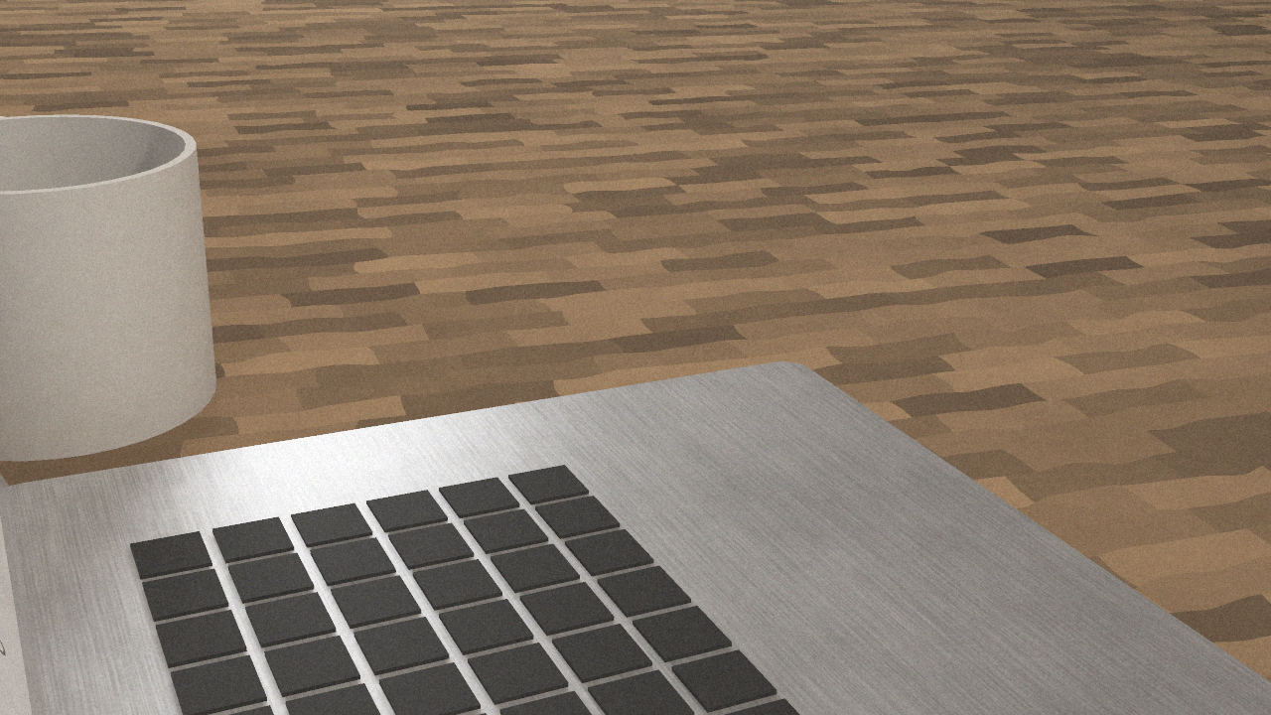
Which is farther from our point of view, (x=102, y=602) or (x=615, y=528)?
(x=615, y=528)

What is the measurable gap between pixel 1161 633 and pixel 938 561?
5.3 cm

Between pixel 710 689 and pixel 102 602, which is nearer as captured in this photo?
pixel 710 689

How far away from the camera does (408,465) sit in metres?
0.391

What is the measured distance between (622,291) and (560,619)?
251mm

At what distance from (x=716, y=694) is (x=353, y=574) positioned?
9.2cm

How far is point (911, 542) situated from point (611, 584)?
7.7cm

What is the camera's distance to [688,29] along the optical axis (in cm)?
110.4

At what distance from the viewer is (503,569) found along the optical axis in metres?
0.341

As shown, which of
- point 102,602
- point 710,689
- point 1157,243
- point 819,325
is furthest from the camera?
point 1157,243

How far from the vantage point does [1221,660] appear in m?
0.316

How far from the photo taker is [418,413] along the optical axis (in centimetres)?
45.0

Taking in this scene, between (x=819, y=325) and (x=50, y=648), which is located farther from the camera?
(x=819, y=325)

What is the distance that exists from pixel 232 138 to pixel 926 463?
0.479 m

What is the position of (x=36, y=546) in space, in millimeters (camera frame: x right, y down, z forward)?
(-141, 44, 346)

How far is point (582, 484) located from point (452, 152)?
0.396 meters

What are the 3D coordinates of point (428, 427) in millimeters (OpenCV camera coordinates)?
(-58, 20, 413)

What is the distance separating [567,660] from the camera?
1.009 ft

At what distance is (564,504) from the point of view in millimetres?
371

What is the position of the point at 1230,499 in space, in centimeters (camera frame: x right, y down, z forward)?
(16.7, 4.0, 41.3)

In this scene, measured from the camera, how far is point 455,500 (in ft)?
1.217

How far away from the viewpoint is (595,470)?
1.285 ft

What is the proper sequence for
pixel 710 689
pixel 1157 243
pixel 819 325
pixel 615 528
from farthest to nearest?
1. pixel 1157 243
2. pixel 819 325
3. pixel 615 528
4. pixel 710 689
